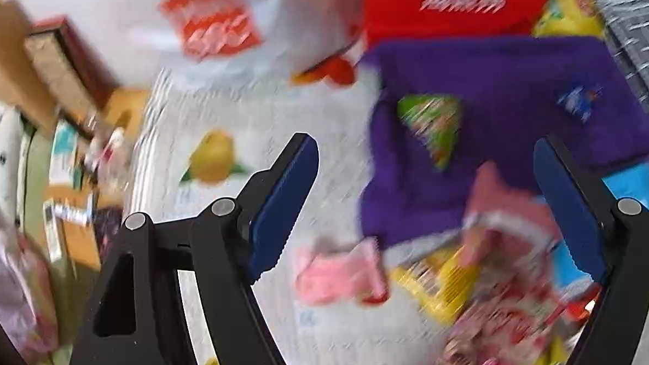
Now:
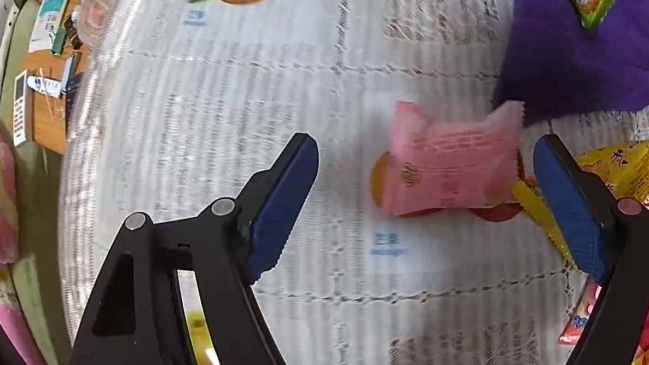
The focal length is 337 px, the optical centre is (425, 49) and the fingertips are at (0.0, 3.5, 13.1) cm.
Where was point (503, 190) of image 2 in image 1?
[372, 288]
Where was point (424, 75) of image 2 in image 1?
[320, 223]
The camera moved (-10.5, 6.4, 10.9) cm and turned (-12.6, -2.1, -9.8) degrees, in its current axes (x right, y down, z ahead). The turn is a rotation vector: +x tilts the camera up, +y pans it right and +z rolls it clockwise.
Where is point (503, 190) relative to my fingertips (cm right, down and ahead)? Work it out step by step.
Same point in image 1: (372, 288)
Lens distortion: too large to triangulate
Depth by eye ≈ 15.6 cm
Right of the camera ≈ 3.9 cm
Down from the camera ≈ 7.1 cm
From the fingertips = (right, down, depth) - fingertips = (3.9, 7.1, 15.6) - (0.0, 3.5, 13.1) = (3.9, 3.6, 2.5) cm
Between the fingers? no
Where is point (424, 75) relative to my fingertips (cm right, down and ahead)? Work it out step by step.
Same point in image 1: (320, 223)
Lens distortion: too large to triangulate
Depth by eye ≈ 19.0 cm
Right of the camera = (x - centre x) · depth / focal length = (424 - 425) · 19.0 / 337 = -0.1 cm
Down from the camera = (y - centre y) · depth / focal length = (75 - 49) · 19.0 / 337 = 1.5 cm
From the fingertips = (right, down, depth) - fingertips = (-0.1, 1.5, 19.0) - (0.0, 3.5, 13.1) = (-0.1, -2.0, 5.9) cm
Between the fingers? no
